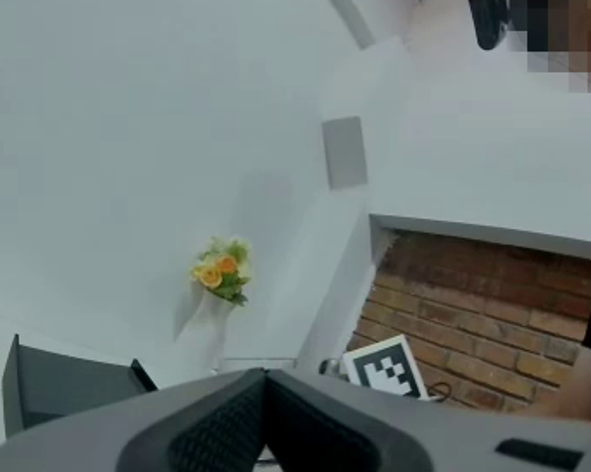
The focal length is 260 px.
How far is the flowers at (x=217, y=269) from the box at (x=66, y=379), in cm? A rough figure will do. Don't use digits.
twenty-nine centimetres

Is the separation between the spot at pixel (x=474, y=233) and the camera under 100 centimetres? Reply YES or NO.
YES

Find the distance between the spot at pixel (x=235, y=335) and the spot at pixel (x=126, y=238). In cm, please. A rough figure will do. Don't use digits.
thirty-nine centimetres

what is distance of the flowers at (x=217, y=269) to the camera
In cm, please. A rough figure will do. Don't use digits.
forty-five centimetres

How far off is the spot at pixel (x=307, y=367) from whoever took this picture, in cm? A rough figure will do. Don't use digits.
sixty-nine centimetres

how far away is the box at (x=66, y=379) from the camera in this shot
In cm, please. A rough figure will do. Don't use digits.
twenty-two centimetres

